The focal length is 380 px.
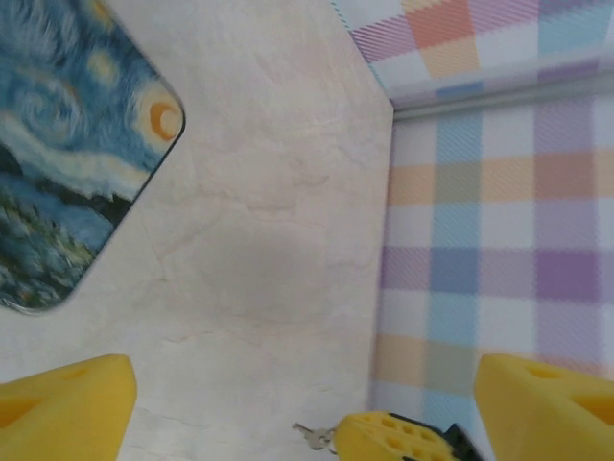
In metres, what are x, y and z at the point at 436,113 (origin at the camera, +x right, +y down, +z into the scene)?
(0.281, -0.246, 0.782)

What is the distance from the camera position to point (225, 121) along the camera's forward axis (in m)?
0.35

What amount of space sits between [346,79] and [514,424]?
1.878 ft

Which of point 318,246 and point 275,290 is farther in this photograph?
point 318,246

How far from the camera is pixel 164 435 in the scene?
11.42 inches

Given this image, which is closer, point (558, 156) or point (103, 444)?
point (103, 444)

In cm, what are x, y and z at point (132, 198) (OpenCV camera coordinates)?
(-8.2, -1.6, 18.3)

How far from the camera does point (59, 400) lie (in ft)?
0.22

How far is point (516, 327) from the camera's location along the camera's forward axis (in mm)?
630

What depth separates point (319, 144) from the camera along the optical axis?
1.655ft

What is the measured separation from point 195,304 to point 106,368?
24.2 cm

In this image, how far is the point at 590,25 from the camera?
55.5cm

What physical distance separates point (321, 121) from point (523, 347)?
49.4 cm

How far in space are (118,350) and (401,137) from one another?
2.383ft

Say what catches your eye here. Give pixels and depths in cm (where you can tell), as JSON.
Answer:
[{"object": "box", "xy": [67, 154], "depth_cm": 15.7}, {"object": "tiny silvery key", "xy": [309, 435]}]

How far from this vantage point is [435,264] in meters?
0.72

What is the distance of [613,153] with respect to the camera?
62.3 cm

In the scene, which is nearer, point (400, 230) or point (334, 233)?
point (334, 233)
